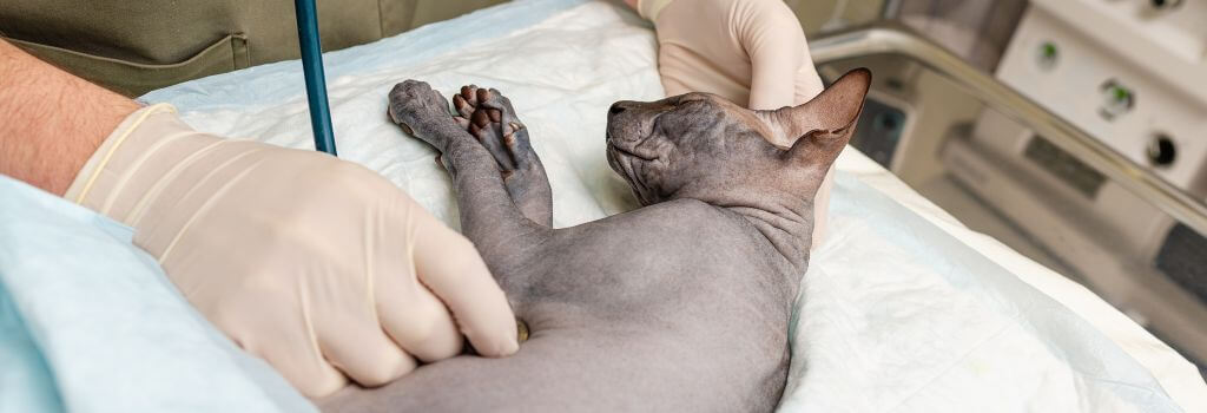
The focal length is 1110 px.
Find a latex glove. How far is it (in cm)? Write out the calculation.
Location: (297, 254)
Edges: (91, 159), (510, 352)
Apparent size = √((510 - 91)² + (352 - 159)²) = 461 px
Real size ≈ 17.0 cm
Distance from the camera = focal length · real size / apparent size = 1110 · 17.0 / 461 = 40.9 cm
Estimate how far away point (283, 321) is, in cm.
39.7
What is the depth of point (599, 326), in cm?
44.6
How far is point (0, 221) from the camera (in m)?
0.366
